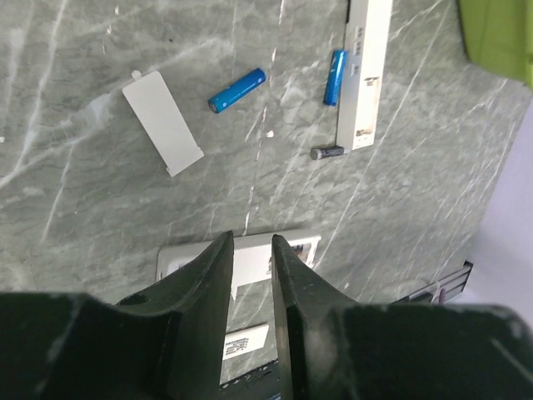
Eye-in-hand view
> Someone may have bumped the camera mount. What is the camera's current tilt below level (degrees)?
46°
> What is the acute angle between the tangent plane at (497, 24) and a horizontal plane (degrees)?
74°
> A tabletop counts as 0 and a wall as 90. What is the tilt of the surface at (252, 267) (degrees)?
1°
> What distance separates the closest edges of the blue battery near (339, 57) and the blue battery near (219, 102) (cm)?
7 cm
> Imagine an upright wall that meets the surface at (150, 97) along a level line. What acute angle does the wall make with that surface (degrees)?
88°
